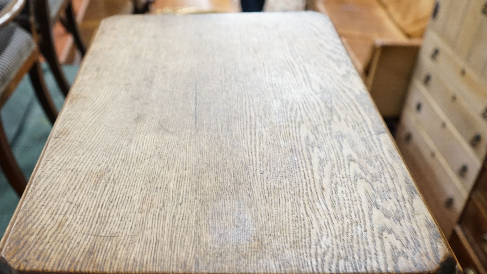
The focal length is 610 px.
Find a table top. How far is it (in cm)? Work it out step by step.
Location: (221, 169)
Endpoints: (38, 166), (411, 179)
Size in pixels = sqrt((411 - 38)^2 + (179 - 166)^2) = 373 px
Physical size ≈ 52.8 cm
Distance = focal length * physical size / size in pixels = 610 * 52.8 / 373 = 86.3 cm
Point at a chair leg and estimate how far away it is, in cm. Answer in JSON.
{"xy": [3, 150], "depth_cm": 134.2}
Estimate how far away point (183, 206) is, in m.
0.832
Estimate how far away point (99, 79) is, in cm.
104.3
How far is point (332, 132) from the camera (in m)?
0.928
